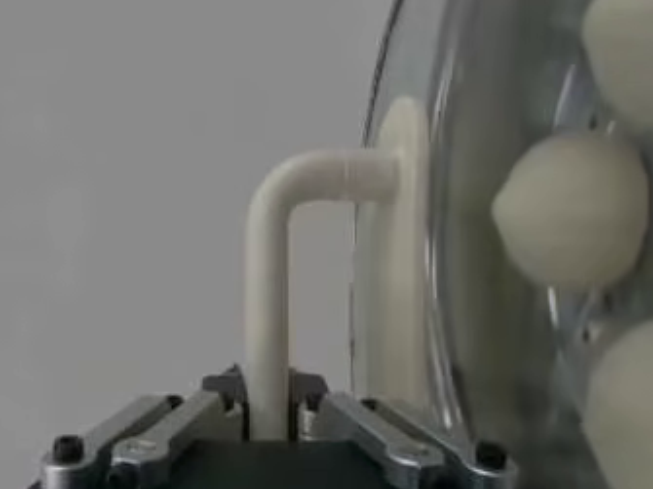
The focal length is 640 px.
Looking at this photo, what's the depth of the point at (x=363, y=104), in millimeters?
526 millimeters
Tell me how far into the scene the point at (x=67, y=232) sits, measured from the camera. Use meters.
0.473 meters
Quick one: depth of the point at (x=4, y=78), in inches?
18.0 inches
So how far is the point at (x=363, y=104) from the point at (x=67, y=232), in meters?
0.257 meters
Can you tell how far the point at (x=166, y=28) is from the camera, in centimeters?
48.5 centimeters
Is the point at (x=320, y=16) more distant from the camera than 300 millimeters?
yes
